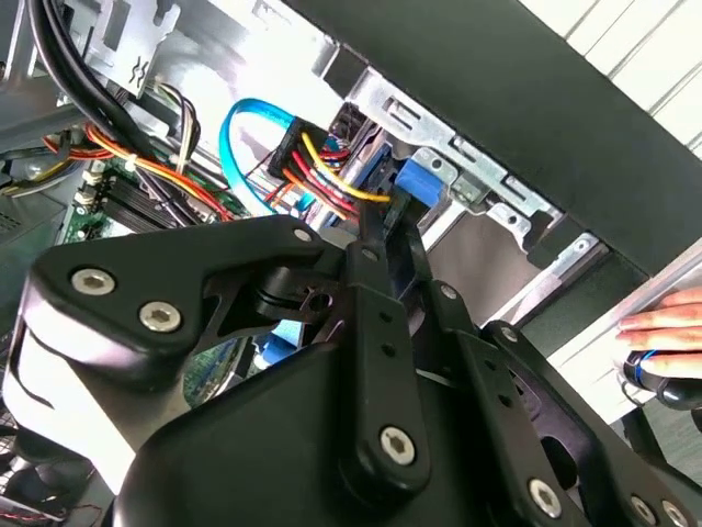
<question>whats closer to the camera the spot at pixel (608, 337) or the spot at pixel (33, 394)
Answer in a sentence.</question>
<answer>Of the spot at pixel (608, 337) and the spot at pixel (33, 394), nearest the camera position is the spot at pixel (33, 394).</answer>
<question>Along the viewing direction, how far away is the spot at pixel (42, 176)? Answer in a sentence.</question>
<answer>The camera is separated from the spot at pixel (42, 176) by 316 millimetres.</answer>
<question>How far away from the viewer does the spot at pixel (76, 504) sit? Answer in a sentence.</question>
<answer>The spot at pixel (76, 504) appears at a camera distance of 321 millimetres.</answer>
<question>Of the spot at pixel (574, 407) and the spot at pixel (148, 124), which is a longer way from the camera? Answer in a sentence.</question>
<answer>Comparing how far the spot at pixel (574, 407) and the spot at pixel (148, 124) are from the camera, the farther is the spot at pixel (148, 124).</answer>
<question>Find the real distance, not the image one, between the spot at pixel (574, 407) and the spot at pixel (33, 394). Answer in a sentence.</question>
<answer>The spot at pixel (574, 407) and the spot at pixel (33, 394) sit about 112 millimetres from each other.</answer>
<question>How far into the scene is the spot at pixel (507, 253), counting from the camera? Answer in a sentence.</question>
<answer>The z-distance from the camera to the spot at pixel (507, 253) is 223 millimetres.</answer>
